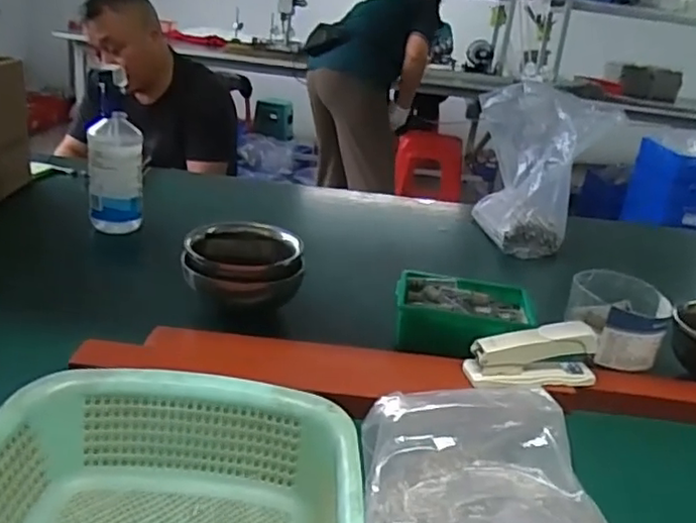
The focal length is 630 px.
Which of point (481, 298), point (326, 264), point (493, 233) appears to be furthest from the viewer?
point (326, 264)

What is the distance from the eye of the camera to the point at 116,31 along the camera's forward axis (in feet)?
4.76

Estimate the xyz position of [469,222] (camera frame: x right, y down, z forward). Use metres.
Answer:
(0.205, -0.065, 1.070)

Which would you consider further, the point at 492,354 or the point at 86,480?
the point at 492,354

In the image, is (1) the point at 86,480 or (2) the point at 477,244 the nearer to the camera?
(1) the point at 86,480

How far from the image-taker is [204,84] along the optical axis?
1.64 m

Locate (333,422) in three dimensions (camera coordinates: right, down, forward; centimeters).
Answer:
(-0.9, 10.4, 40.9)

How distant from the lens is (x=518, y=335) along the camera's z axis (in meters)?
0.58

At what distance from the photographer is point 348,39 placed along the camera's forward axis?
7.391 ft

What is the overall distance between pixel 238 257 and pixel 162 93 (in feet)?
3.68

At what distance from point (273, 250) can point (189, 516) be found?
0.31m

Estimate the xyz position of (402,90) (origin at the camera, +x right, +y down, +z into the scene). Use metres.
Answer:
(0.215, -0.669, 2.485)

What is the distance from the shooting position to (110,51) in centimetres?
146.8

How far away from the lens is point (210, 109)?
65.41 inches

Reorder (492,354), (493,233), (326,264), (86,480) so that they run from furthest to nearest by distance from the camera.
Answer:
(326,264), (493,233), (492,354), (86,480)

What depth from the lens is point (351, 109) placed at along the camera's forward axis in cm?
236.9

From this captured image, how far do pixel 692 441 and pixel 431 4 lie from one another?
2.14 m

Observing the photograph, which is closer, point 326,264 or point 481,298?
point 481,298

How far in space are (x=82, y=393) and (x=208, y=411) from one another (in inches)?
3.21

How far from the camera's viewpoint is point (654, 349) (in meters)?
0.64

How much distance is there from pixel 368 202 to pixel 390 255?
0.400 ft

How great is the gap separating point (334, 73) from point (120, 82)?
5.347 feet

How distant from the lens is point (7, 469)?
37.4 cm
